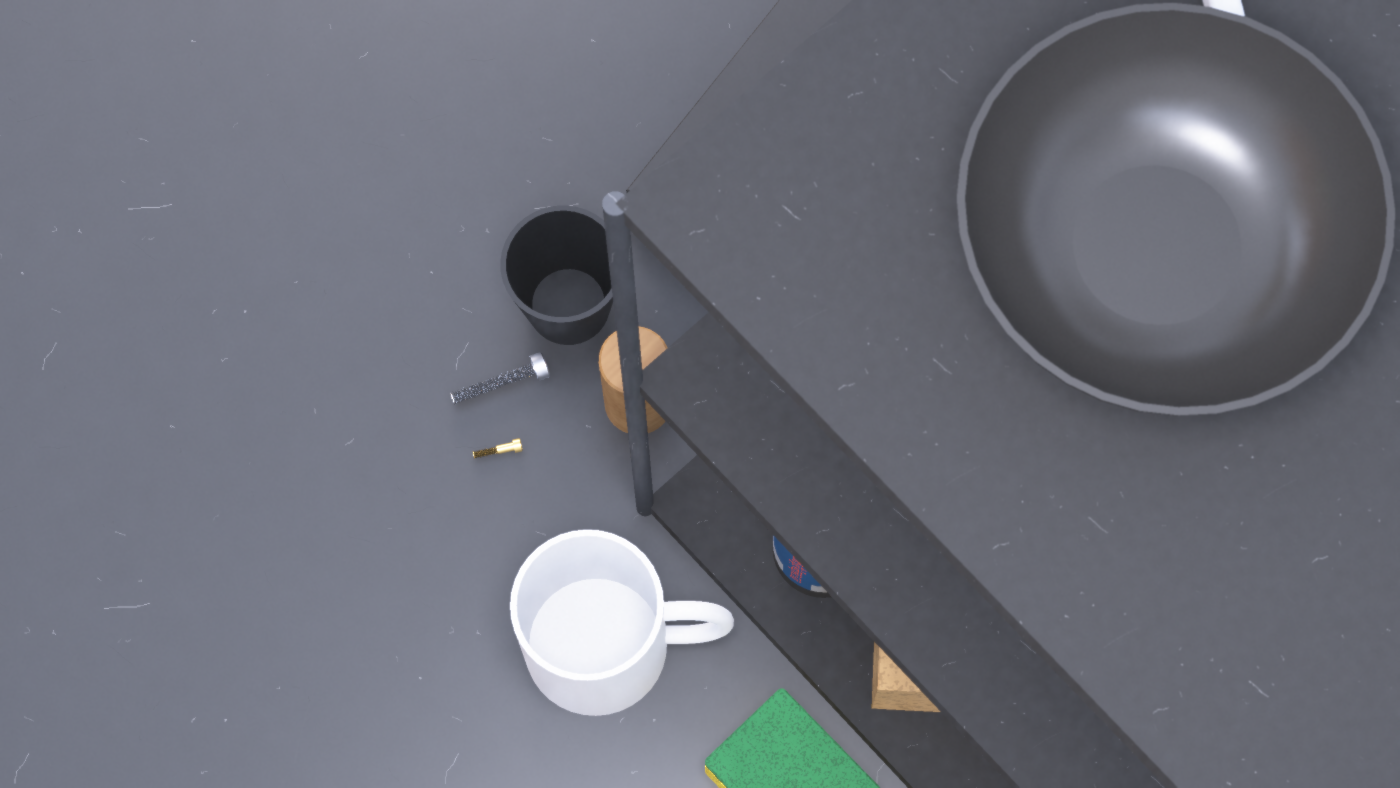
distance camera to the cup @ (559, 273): 1.61 m
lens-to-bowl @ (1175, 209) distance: 1.08 m
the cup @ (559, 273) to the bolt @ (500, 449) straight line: 0.11 m
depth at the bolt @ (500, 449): 1.58 m
